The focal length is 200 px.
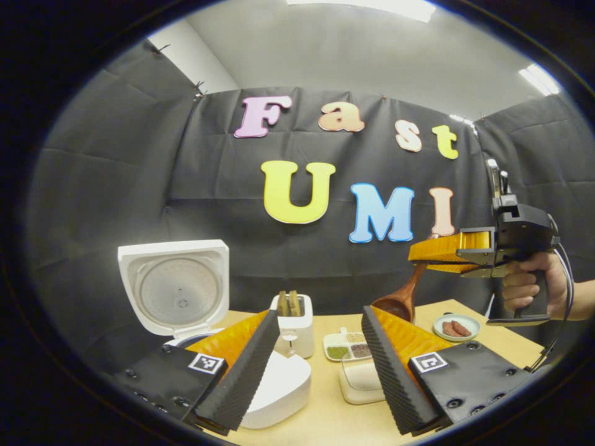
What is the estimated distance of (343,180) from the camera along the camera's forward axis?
3.101 feet

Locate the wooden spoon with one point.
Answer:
(401,300)

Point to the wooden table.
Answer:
[330,415]

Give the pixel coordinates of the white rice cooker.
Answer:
(277, 389)

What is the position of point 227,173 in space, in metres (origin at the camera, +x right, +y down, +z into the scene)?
(-0.362, -0.282, 0.934)

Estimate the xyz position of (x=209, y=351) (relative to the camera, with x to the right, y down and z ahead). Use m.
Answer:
(-0.052, 0.079, 0.079)

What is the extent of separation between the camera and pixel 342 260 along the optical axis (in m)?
0.937

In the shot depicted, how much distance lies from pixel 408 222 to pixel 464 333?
0.699 metres

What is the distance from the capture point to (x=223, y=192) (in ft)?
3.056

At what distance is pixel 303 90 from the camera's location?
967 mm

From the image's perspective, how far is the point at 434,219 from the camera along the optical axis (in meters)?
0.929

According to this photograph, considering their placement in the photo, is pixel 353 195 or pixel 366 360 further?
pixel 353 195

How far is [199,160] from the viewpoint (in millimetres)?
931

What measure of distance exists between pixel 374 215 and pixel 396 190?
0.199 meters

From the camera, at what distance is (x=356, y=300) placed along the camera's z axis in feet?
3.059

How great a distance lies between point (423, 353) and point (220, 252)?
1.418 feet

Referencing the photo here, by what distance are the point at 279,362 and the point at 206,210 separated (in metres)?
0.838

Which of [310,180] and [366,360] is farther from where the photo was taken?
[310,180]

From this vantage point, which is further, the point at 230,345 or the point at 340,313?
the point at 340,313

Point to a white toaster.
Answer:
(292, 322)

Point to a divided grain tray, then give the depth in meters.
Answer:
(347, 350), 0.529 meters

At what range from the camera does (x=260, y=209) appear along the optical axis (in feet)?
3.059
